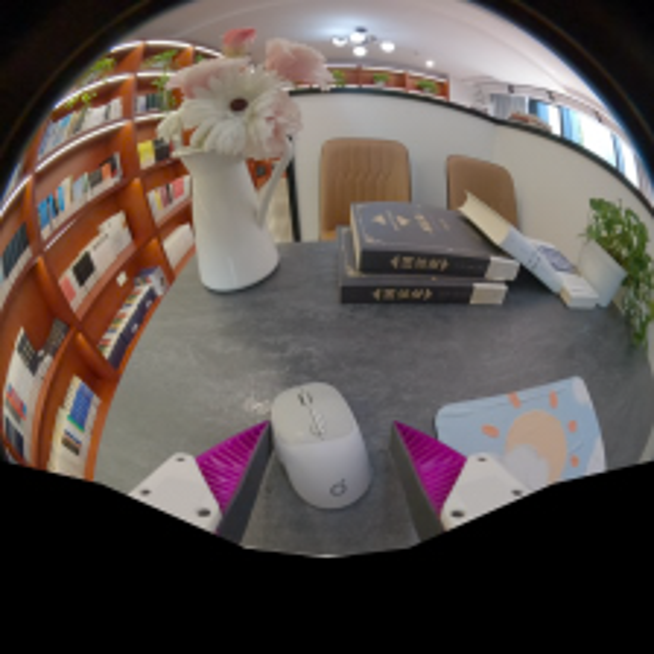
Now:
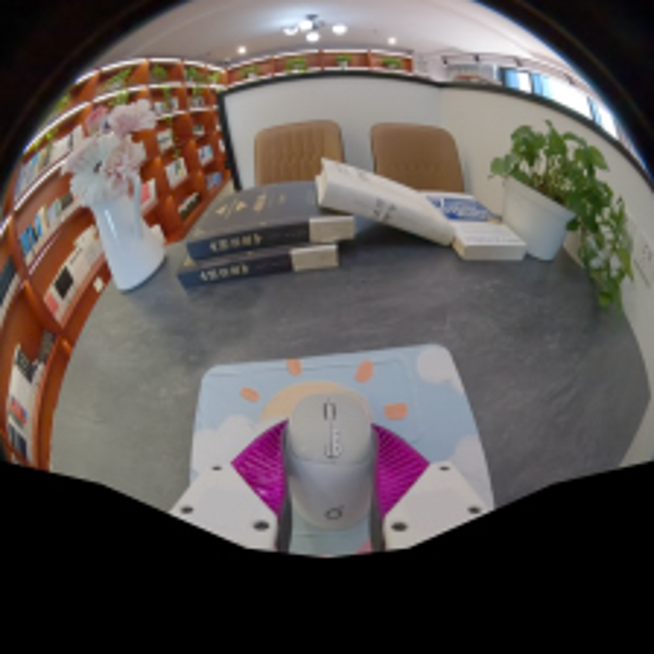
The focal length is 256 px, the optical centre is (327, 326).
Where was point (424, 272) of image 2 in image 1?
[554, 317]
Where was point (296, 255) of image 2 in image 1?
[477, 289]
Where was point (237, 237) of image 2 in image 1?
[425, 259]
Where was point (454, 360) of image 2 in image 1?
[586, 388]
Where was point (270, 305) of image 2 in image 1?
[466, 338]
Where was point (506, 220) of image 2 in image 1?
[583, 273]
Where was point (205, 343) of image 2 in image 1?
[415, 378]
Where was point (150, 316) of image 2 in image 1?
[296, 335]
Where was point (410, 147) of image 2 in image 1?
[478, 183]
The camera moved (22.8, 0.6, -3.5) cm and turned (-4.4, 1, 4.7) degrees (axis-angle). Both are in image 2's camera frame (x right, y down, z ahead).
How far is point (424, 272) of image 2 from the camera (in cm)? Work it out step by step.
Same point in image 1: (554, 317)
Lens distortion: too large to triangulate
Depth by eye ≈ 32.3 cm
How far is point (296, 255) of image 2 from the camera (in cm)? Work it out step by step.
Same point in image 1: (477, 289)
Lens distortion: too large to triangulate
Depth by eye ≈ 32.5 cm
